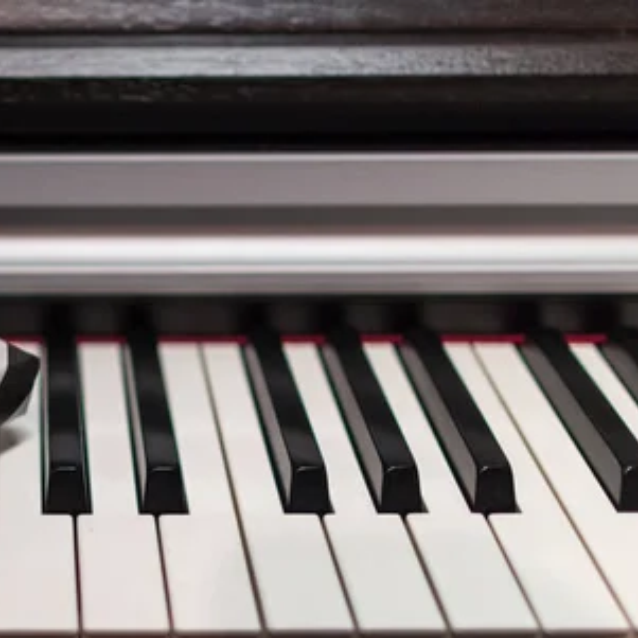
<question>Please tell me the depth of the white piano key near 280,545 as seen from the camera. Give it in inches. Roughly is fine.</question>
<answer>22 in</answer>
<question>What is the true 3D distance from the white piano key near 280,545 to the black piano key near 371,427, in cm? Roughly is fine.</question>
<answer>6 cm</answer>
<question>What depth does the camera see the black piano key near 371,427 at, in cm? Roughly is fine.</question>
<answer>59 cm</answer>
